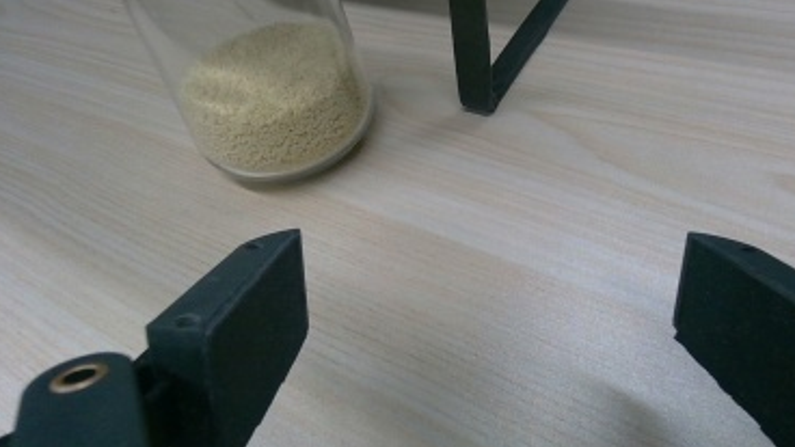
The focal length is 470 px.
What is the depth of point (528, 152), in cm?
12.7
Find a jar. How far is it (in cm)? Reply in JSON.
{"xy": [243, 24], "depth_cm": 9.7}
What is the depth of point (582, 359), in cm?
8.8
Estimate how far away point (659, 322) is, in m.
0.091
